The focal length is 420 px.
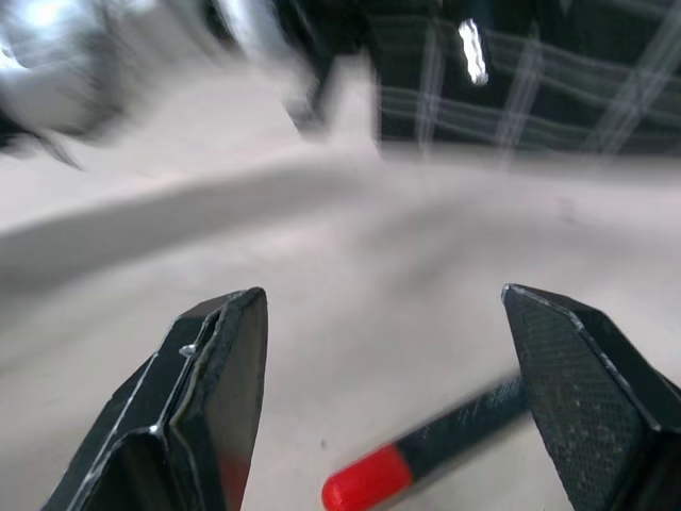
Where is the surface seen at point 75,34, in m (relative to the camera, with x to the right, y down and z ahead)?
(-0.118, -0.101, 0.188)

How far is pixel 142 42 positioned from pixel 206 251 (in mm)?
113

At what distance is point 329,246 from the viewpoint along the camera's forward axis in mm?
249

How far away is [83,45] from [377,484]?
229 millimetres

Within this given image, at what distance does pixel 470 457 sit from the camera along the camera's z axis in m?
0.168

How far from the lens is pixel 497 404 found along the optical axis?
0.182 metres

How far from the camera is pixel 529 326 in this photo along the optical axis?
0.296ft

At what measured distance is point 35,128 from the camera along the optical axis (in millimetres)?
208

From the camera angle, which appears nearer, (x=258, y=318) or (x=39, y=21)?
(x=258, y=318)

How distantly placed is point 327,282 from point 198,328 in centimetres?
15.9

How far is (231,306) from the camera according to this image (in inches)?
3.09

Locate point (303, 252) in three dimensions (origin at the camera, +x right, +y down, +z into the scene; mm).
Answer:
(-18, -2, 246)

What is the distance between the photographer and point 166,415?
0.058m

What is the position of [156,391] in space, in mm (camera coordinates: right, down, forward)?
(-26, 20, 61)

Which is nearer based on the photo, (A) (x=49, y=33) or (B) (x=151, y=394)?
(B) (x=151, y=394)

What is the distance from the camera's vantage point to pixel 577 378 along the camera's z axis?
0.071 m

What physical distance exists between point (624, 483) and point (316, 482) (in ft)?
0.412

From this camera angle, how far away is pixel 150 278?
9.29 inches

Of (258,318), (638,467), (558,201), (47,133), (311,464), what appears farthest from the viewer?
(558,201)

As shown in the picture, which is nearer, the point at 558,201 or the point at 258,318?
the point at 258,318

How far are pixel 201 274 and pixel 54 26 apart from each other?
0.134 m

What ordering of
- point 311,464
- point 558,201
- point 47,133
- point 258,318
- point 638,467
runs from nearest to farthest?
point 638,467
point 258,318
point 311,464
point 47,133
point 558,201
